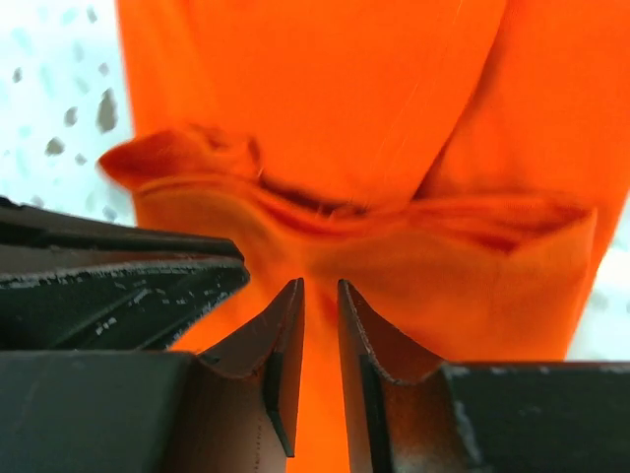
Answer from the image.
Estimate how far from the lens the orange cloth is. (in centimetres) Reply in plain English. Its depth is about 14 centimeters.
